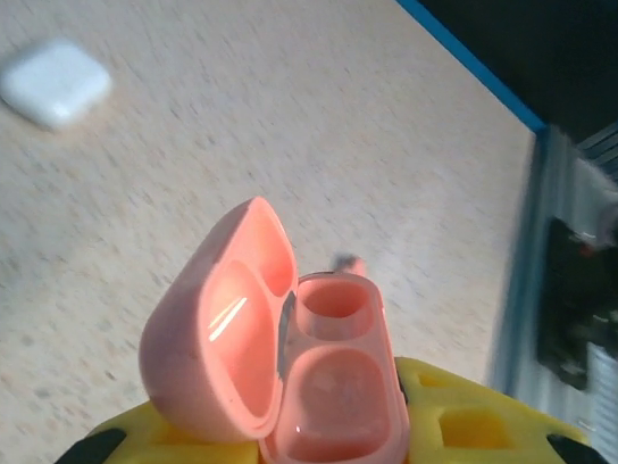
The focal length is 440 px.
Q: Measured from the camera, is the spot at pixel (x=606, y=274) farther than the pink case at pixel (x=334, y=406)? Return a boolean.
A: true
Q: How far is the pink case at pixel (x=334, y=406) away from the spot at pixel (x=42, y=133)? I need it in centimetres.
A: That's roughly 27.1 cm.
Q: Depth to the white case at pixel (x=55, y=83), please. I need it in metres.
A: The depth is 0.262 m.
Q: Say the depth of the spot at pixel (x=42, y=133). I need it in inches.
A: Somewhere near 10.5 in.
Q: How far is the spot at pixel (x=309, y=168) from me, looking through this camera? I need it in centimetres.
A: Maybe 36.2 cm.
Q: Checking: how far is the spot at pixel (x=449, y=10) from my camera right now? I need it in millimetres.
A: I'd estimate 614 mm.
